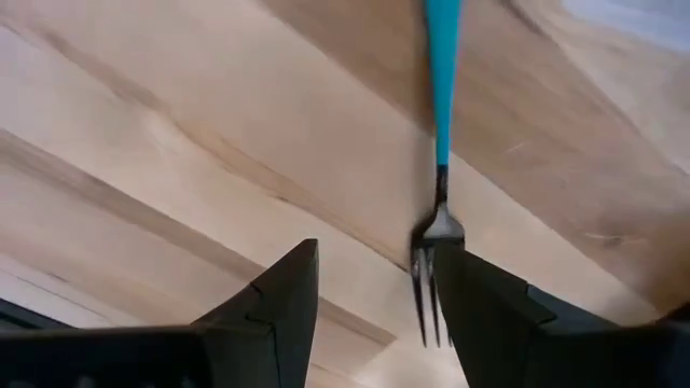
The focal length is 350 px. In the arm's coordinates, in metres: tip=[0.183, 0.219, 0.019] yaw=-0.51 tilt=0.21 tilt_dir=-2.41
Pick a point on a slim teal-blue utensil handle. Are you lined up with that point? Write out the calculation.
Slim teal-blue utensil handle: pixel (444, 85)
Spot straight below the gripper: (384, 195)
Error right in the picture ≈ 0.017 m
Error up in the picture ≈ 0.044 m
Picture right, in the arm's axes = (cos(yaw), sin(yaw)) = (cos(-0.51), sin(-0.51)) = (0.873, -0.488)
Picture up, in the arm's axes = (-sin(yaw), cos(yaw)) = (0.488, 0.873)
Move = error right × picture right + error up × picture up = 0.017 × (0.873, -0.488) + 0.044 × (0.488, 0.873) = (0.036, 0.030) m
Target = tip + move = (0.183, 0.219) + (0.036, 0.030) = (0.219, 0.249) m
Distance to move = √(0.036² + 0.030²) = 0.047 m
Lined up (within 0.02 m)? 0.047 ≥ 0.02, so no
